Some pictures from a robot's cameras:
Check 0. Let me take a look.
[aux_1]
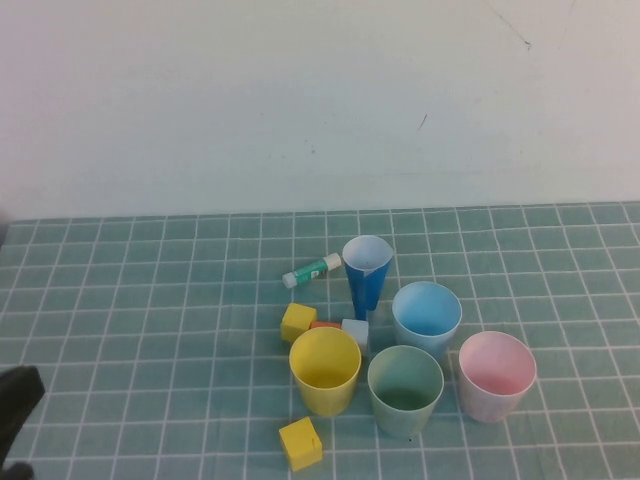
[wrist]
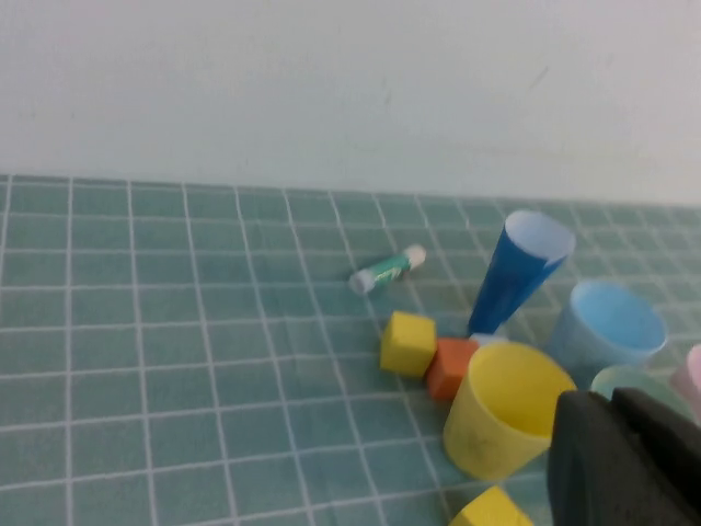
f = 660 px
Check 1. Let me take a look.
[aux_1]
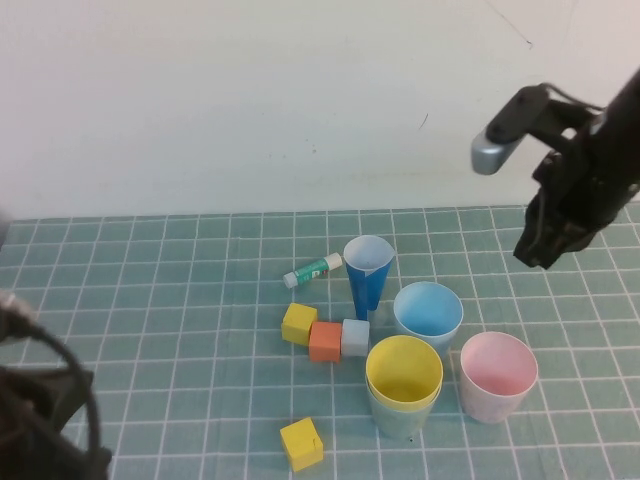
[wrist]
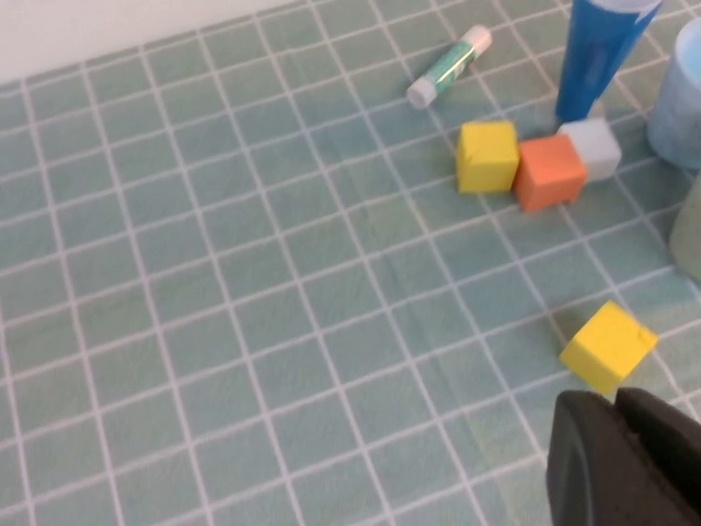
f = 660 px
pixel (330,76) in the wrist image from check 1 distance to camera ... 0.550 m
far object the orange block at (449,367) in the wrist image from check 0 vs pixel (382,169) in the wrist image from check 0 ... pixel (382,169) in the wrist image from check 0
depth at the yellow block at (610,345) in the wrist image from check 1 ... 0.390 m
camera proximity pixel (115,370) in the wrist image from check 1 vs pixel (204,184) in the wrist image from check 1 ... pixel (115,370) in the wrist image from check 1
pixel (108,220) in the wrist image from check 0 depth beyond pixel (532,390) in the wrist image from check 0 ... 0.097 m
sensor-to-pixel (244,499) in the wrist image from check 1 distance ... 0.395 m
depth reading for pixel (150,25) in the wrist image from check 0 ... 0.545 m
